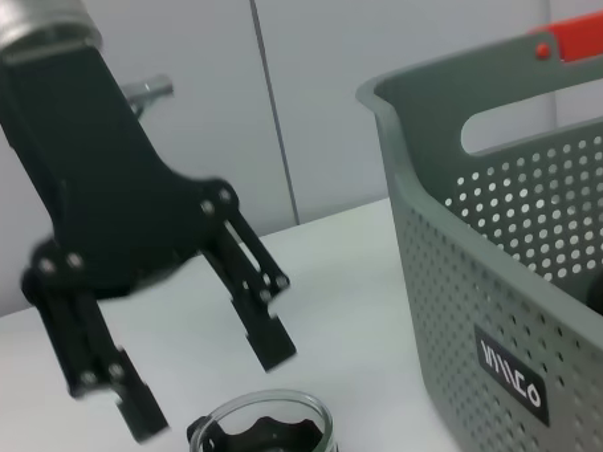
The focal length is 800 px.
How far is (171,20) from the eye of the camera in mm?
681

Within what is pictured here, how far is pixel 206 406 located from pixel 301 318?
11.5cm

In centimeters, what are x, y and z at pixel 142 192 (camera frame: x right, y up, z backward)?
(-6.1, 1.3, -30.7)

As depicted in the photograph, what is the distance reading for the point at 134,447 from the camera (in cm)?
49.7

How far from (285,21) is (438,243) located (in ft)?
1.30

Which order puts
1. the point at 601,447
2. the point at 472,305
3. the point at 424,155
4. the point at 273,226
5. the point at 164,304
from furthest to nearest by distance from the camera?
the point at 273,226, the point at 164,304, the point at 424,155, the point at 472,305, the point at 601,447

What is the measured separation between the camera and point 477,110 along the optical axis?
1.571 ft

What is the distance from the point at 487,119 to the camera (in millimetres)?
806

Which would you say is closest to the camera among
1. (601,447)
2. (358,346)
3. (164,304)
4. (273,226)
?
(601,447)

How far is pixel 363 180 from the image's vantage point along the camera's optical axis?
0.79m

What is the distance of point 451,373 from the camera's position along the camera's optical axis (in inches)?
16.03

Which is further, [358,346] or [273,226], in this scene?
[273,226]

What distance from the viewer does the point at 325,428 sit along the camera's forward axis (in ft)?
1.34

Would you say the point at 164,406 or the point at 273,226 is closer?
the point at 164,406

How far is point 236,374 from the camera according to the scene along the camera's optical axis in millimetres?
551

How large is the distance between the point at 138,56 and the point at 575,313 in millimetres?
511

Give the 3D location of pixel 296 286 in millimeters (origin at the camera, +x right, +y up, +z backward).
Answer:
(-4, -50, -659)

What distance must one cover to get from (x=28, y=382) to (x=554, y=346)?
0.43 m

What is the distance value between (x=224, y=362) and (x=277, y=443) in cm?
13.4

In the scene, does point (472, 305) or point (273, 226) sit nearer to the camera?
point (472, 305)

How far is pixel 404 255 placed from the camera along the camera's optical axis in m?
0.43

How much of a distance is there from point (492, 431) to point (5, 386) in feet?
1.26

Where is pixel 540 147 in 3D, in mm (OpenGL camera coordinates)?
(145, 48, -498)
